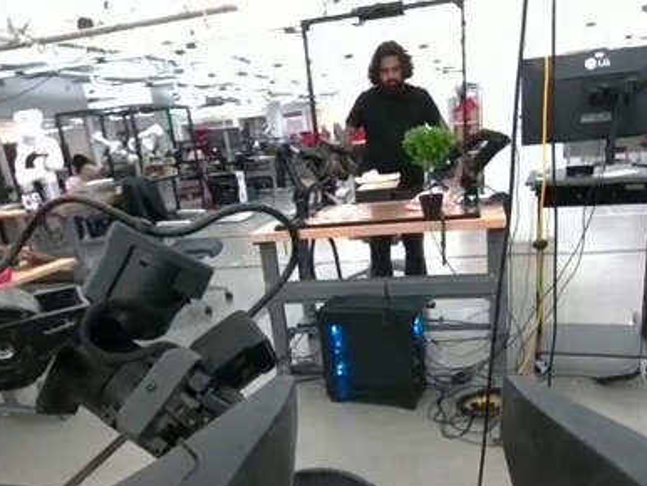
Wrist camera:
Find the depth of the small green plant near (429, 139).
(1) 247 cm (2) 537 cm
1
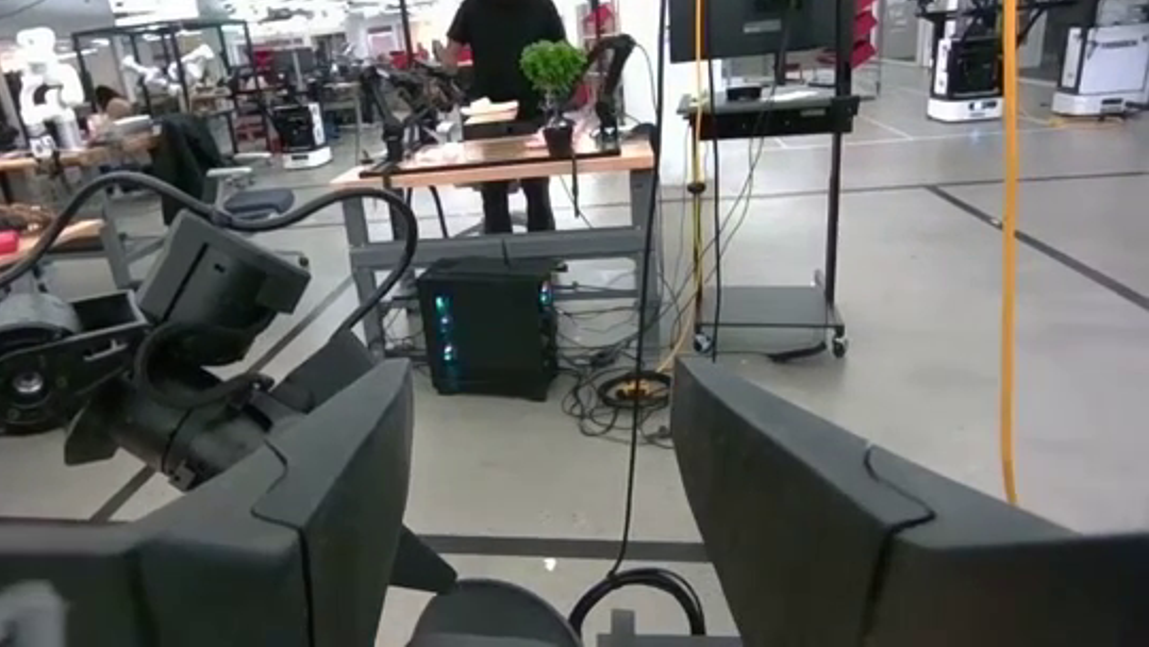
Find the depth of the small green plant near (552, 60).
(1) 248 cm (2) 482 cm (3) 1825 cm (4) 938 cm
1
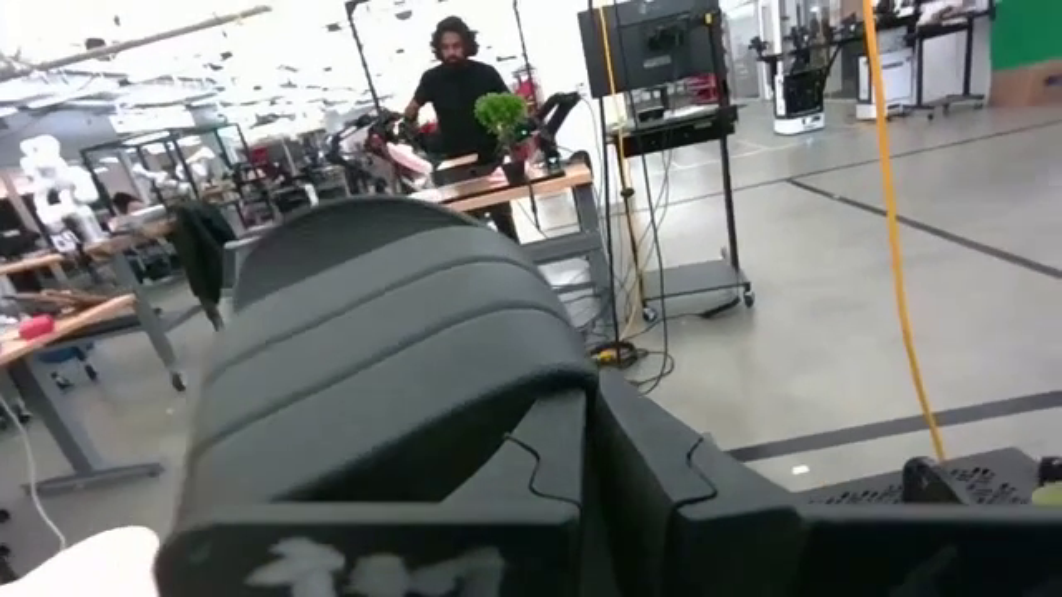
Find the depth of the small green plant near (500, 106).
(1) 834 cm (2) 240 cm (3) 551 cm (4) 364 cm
2
